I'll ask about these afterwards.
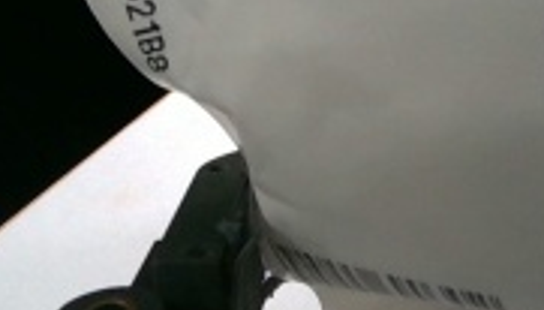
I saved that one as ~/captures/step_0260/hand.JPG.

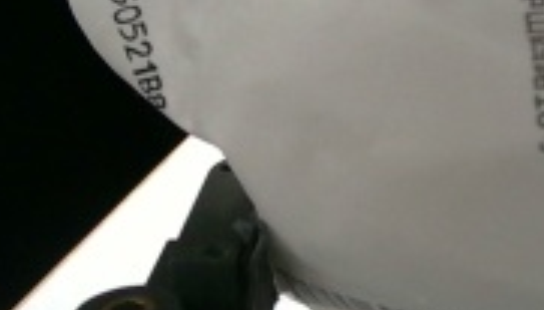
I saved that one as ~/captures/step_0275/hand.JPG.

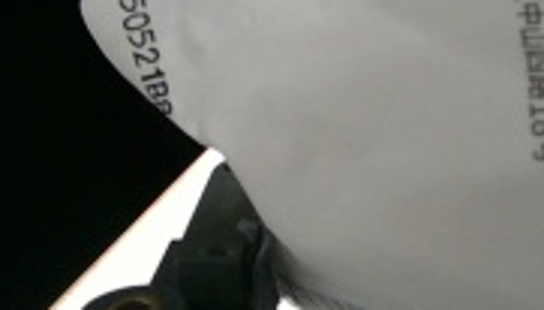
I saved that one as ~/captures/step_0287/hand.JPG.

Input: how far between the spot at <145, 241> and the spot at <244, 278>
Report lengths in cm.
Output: 40.7
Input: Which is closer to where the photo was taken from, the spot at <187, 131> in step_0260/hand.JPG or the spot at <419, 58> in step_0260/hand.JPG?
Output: spot at <419, 58> in step_0260/hand.JPG
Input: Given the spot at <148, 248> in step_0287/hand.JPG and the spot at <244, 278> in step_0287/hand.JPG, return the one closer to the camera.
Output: spot at <244, 278> in step_0287/hand.JPG
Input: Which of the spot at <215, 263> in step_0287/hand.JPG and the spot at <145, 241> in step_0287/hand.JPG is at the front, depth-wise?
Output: spot at <215, 263> in step_0287/hand.JPG
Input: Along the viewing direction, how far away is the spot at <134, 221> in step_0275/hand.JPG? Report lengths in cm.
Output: 47.8
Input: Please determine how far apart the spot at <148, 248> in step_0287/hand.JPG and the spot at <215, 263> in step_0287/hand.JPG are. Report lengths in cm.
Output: 39.9
